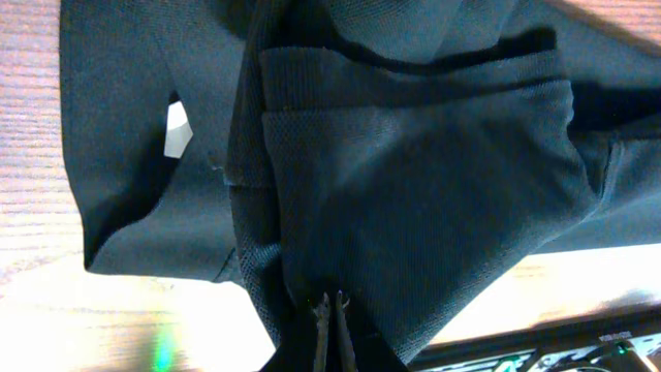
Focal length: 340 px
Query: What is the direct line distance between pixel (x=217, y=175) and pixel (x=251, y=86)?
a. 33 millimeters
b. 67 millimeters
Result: b.
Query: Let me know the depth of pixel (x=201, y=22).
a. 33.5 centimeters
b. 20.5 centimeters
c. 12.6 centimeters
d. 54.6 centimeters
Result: c.
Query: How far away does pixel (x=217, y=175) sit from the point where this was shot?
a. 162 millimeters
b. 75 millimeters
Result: a.
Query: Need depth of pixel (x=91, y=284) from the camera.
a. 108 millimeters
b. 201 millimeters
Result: b.
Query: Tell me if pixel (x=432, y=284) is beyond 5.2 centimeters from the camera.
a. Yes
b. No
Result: a.
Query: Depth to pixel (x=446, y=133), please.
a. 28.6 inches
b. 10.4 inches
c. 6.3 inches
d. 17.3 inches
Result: c.
